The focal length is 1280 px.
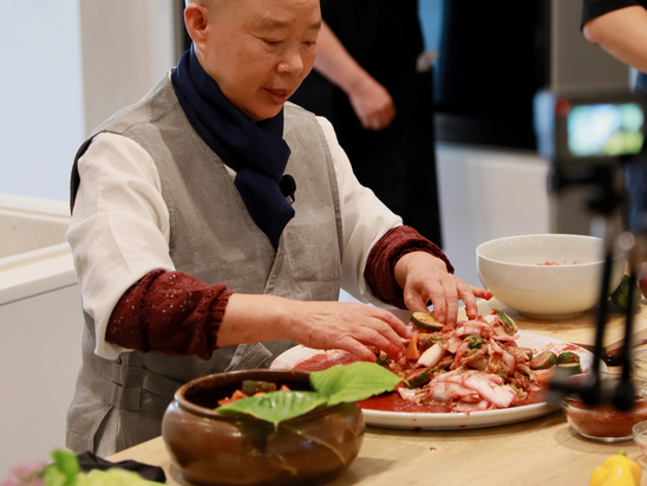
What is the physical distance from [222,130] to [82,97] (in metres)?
2.51

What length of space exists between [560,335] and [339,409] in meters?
0.56

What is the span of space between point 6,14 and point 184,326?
9.84ft

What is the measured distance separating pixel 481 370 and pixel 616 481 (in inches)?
14.1

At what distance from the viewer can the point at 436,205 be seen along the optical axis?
3.53 m

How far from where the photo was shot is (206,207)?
1.67 m

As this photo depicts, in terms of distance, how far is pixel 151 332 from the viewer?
4.71 feet

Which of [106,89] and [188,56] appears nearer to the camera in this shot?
[188,56]

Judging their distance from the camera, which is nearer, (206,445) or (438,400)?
(206,445)

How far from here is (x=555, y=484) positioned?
122 centimetres

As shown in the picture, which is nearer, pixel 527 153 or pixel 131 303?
pixel 131 303

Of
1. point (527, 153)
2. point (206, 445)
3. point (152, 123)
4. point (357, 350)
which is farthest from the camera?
point (527, 153)

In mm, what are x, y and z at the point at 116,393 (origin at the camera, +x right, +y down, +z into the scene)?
(-262, 189, 1650)

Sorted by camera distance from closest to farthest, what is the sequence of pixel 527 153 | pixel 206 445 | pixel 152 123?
pixel 206 445 → pixel 152 123 → pixel 527 153

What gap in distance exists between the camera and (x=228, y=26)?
162 centimetres

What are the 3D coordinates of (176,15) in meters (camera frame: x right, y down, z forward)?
(-0.48, -0.74, 4.19)

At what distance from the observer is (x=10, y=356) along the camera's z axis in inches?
90.3

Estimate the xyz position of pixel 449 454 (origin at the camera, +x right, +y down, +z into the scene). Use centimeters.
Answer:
(13, 21, 131)

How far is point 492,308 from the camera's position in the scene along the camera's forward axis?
1.80 meters

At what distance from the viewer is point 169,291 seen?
1.44m

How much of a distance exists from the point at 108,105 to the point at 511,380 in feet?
9.74

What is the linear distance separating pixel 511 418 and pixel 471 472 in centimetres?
12

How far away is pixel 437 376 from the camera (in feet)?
4.76
